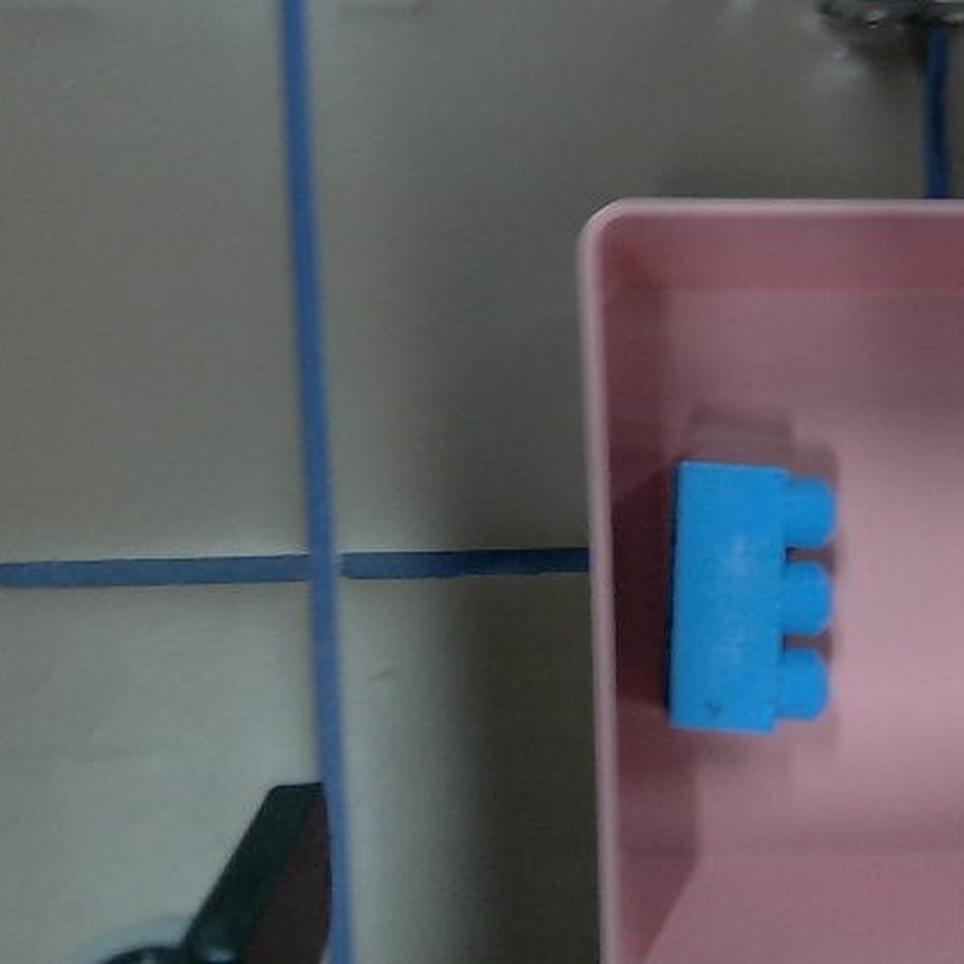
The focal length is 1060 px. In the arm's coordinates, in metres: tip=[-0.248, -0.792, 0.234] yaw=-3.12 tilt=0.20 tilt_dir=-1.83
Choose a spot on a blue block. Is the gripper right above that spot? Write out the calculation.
Blue block: at (740, 596)
Spot straight below the gripper: (595, 658)
Gap right in the picture ≈ 0.056 m
Gap up in the picture ≈ 0.012 m
Picture right, in the arm's axes = (cos(yaw), sin(yaw)) = (cos(-3.12), sin(-3.12)) = (-1.000, -0.022)
Picture up, in the arm's axes = (-sin(yaw), cos(yaw)) = (0.022, -1.000)
Move = gap right * picture right + gap up * picture up = 0.056 * (-1.000, -0.022) + 0.012 * (0.022, -1.000) = (-0.056, -0.013) m
Goal = tip + move = (-0.248, -0.792) + (-0.056, -0.013) = (-0.304, -0.805) m
Length of the move = sqrt((-0.056)^2 + (-0.013)^2) = 0.057 m
Lined up (within 0.02 m)? 0.057 >= 0.02, so no
